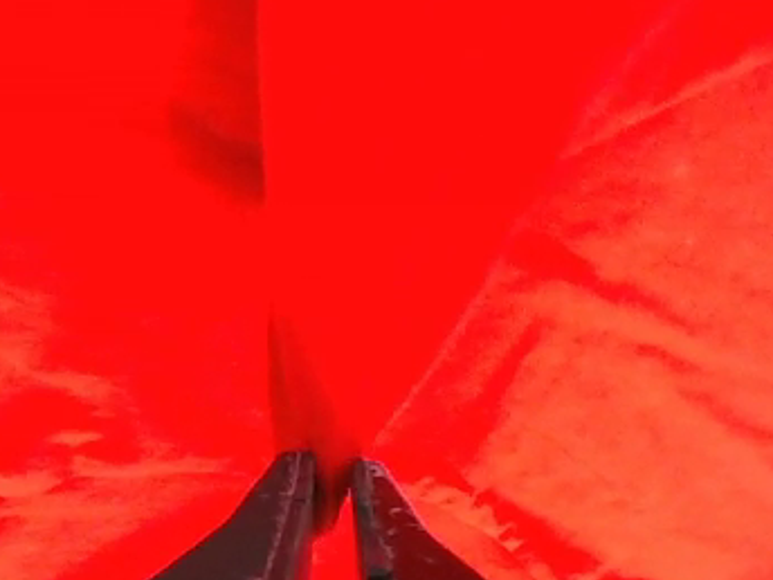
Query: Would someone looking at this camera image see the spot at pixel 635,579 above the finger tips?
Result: No.
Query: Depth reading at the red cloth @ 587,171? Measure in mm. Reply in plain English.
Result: The range from the camera to the red cloth @ 587,171 is 212 mm.
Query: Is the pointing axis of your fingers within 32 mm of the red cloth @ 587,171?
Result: no
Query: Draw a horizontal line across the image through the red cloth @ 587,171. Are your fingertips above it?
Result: No.
